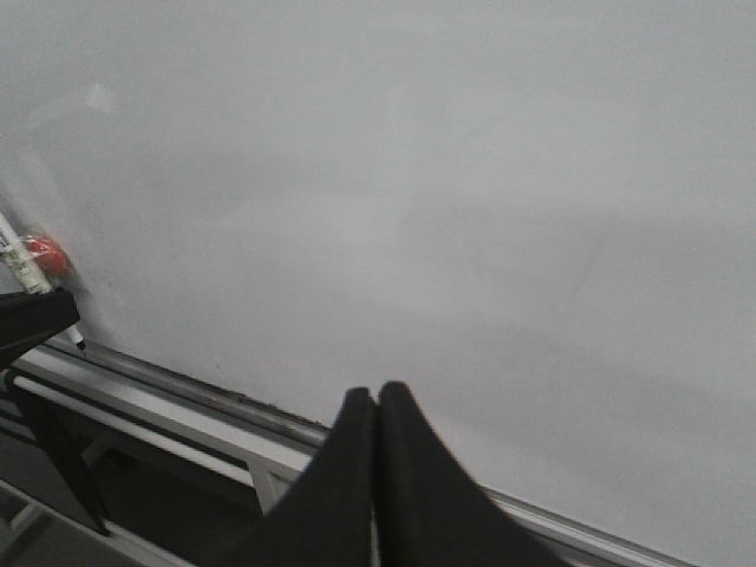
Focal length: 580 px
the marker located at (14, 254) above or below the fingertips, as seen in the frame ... Above.
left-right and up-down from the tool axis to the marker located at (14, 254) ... Left 0.230 m and down 0.049 m.
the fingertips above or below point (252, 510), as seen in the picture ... Above.
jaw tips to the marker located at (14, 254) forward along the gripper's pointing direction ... 0.254 m.
